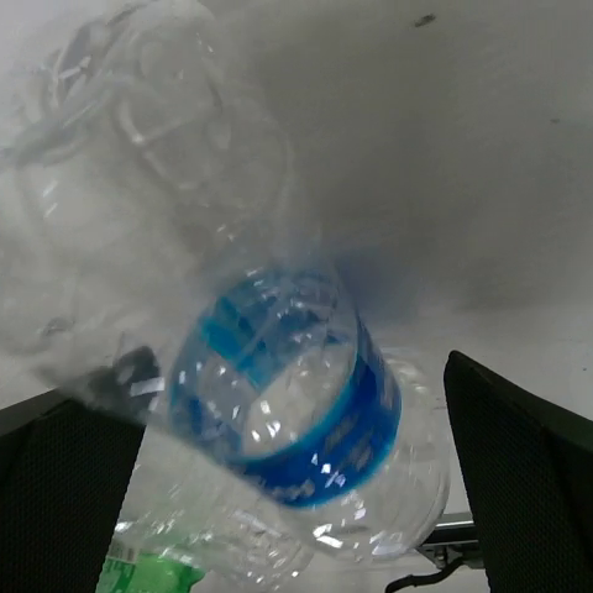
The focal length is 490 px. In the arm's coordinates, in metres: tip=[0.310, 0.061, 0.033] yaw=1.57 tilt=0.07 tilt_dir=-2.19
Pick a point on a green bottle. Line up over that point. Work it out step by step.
Green bottle: at (129, 573)
Spot straight below the gripper: (299, 357)
Error right in the picture ≈ -0.129 m
Error up in the picture ≈ -0.265 m
Picture right, in the arm's axes = (cos(yaw), sin(yaw)) = (cos(1.57), sin(1.57)) = (0.001, 1.000)
Picture up, in the arm's axes = (-sin(yaw), cos(yaw)) = (-1.000, 0.001)
Move = error right × picture right + error up × picture up = -0.129 × (0.001, 1.000) + (-0.265) × (-1.000, 0.001) = (0.265, -0.129) m
New position = tip + move = (0.310, 0.061) + (0.265, -0.129) = (0.575, -0.068) m
Length of the move = √(0.265² + (-0.129)²) = 0.295 m
Lined up before the move (within 0.02 m)? 0.295 ≥ 0.02, so no
